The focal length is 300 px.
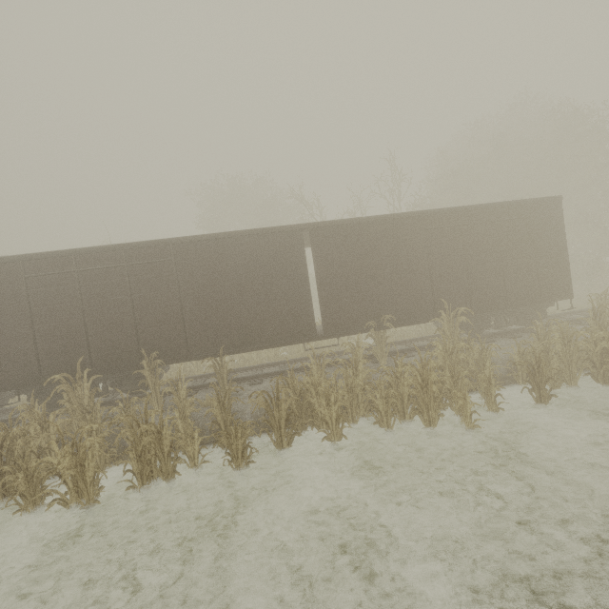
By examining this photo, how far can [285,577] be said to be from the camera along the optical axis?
13.3 ft

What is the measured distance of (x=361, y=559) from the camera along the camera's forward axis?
4121 mm

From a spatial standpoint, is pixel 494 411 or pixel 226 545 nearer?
pixel 226 545

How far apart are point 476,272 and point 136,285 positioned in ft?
35.6

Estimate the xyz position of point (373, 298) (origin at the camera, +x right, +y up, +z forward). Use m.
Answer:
(2.22, 0.20, 9.82)

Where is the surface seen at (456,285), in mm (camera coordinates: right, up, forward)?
(5105, 624, 10242)

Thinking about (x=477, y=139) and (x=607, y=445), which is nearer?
(x=607, y=445)

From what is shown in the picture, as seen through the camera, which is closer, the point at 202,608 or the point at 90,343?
the point at 202,608

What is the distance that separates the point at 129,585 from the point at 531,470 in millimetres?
6585

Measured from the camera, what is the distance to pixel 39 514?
232 inches

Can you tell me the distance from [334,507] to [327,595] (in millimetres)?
1487

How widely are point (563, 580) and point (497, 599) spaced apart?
0.82 m

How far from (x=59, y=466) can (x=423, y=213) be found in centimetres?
1114

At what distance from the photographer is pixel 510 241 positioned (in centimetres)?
1052

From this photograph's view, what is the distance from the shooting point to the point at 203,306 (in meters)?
9.12

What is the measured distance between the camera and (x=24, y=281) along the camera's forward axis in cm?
842

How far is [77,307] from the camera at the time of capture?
8641 mm

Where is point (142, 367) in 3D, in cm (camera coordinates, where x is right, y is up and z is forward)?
(-473, -185, 888)

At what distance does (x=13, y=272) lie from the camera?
842cm

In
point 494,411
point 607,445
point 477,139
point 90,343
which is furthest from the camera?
point 477,139

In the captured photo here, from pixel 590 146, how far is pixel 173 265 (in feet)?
87.1

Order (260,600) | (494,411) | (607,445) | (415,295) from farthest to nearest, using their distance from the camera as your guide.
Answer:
(415,295), (494,411), (607,445), (260,600)

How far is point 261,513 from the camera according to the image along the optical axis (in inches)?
209
